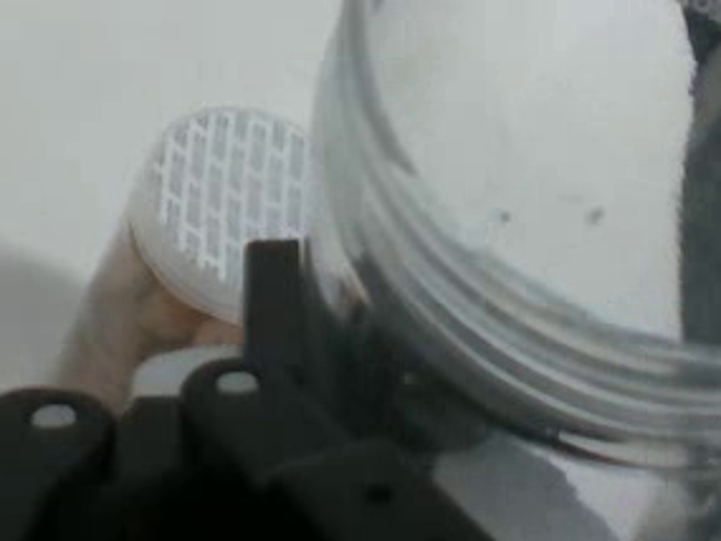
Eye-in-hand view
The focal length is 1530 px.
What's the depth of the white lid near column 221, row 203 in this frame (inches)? 16.2 inches
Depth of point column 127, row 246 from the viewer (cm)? 42.2 centimeters
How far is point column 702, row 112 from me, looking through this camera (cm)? 17.9 centimeters
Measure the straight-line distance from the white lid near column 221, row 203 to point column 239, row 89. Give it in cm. 20.2 centimeters
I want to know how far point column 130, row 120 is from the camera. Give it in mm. 573 millimeters
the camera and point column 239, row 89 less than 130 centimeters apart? Yep
